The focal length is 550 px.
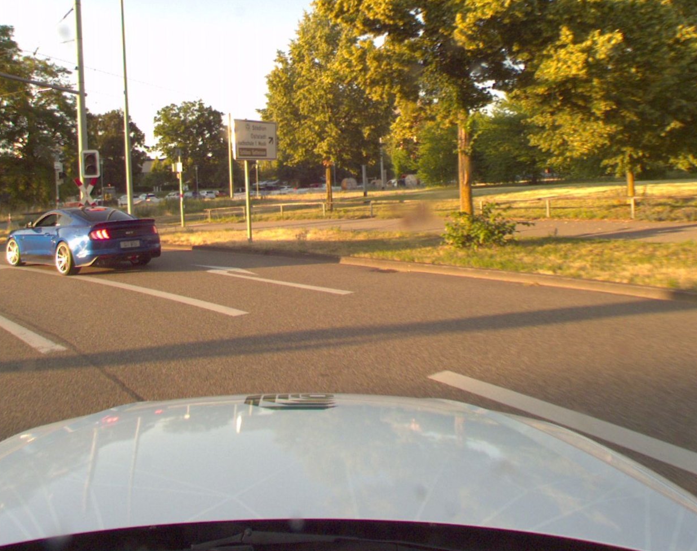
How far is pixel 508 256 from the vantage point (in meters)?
10.6

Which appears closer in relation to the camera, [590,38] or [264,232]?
[590,38]

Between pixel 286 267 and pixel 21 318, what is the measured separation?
16.3 ft

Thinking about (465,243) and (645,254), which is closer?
(645,254)

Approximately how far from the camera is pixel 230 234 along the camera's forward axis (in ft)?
54.6

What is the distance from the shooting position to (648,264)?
9302mm

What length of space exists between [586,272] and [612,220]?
8678 millimetres

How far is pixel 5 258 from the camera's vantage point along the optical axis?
13657mm

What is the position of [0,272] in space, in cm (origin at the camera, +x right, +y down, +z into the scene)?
(-740, -2, 1095)

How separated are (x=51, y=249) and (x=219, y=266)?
361 cm

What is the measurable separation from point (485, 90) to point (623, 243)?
4.15m

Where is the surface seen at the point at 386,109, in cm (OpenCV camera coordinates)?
(161, -720, 2365)

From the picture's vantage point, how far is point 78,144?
4215 centimetres

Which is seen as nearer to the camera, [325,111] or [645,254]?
[645,254]

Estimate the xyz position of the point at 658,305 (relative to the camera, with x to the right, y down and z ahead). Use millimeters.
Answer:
(3509, 283, 6921)

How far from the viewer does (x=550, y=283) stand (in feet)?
28.2

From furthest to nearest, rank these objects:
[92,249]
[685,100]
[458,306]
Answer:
[685,100], [92,249], [458,306]

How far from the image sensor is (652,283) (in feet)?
25.5

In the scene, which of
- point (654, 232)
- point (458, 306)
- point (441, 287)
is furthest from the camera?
point (654, 232)

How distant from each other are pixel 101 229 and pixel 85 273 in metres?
1.06

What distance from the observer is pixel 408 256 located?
1079 cm

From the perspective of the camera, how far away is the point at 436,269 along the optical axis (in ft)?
33.3

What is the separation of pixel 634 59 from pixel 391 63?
15.5ft
